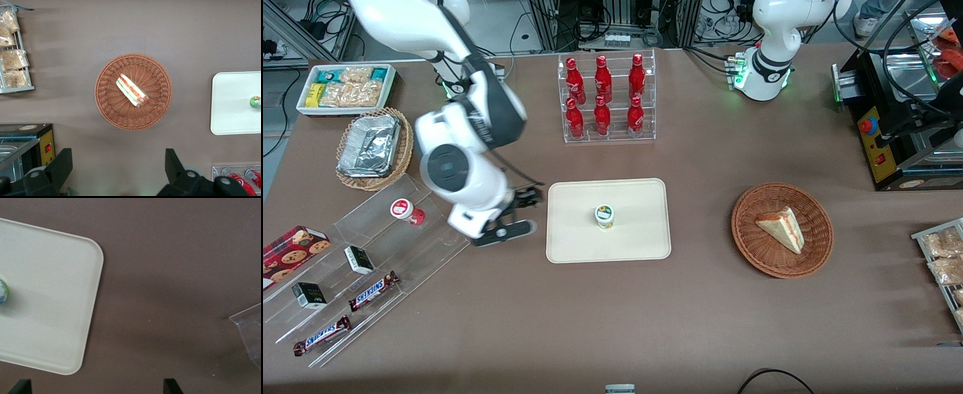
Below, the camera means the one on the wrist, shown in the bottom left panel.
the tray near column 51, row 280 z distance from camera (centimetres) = 39
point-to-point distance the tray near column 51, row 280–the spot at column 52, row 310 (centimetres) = 6
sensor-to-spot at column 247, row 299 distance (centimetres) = 41
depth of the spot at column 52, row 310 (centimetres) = 41
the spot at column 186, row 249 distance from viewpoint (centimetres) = 39
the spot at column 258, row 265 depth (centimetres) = 40
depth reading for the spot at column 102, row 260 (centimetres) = 38
